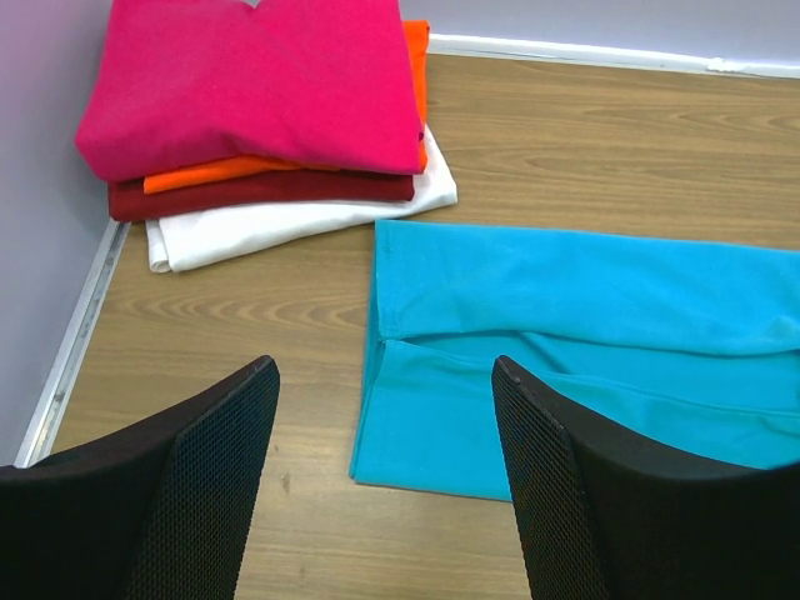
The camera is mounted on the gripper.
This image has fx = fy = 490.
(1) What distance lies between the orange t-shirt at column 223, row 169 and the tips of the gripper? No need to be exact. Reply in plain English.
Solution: The fingertips are 0.29 m from the orange t-shirt.
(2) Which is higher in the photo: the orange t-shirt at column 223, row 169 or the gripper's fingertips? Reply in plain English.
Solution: The orange t-shirt at column 223, row 169 is higher in the photo.
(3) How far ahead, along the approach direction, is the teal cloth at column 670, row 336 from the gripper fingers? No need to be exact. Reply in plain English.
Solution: About 0.15 m, forward only.
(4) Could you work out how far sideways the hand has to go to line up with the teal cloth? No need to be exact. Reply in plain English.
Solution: Roughly 0.22 m right for the teal cloth.
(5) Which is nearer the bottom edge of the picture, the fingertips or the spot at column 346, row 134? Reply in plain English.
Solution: The fingertips are closer to the bottom edge than the spot at column 346, row 134.
